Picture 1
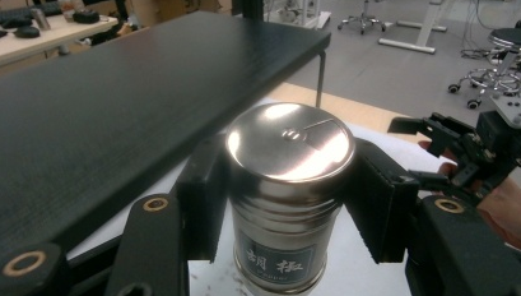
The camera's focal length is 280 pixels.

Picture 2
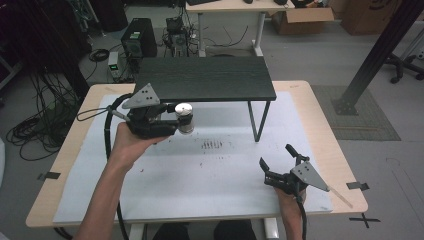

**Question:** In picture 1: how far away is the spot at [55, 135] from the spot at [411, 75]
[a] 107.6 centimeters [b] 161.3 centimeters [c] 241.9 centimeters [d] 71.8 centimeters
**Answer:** [c] 241.9 centimeters

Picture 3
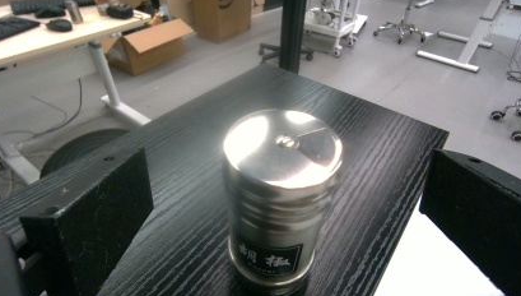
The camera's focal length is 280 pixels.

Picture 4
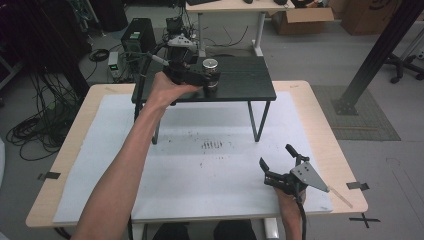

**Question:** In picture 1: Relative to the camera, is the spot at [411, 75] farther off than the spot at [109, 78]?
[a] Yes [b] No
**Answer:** [a] Yes

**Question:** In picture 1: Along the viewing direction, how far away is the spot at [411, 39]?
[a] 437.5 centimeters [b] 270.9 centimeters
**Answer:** [b] 270.9 centimeters

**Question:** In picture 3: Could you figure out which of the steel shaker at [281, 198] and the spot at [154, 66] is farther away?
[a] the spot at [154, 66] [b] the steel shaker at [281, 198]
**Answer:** [a] the spot at [154, 66]

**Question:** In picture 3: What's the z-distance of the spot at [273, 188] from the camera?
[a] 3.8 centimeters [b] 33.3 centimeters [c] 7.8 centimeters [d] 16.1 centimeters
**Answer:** [c] 7.8 centimeters

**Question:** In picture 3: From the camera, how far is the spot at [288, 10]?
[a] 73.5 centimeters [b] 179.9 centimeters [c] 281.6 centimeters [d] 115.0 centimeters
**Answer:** [d] 115.0 centimeters

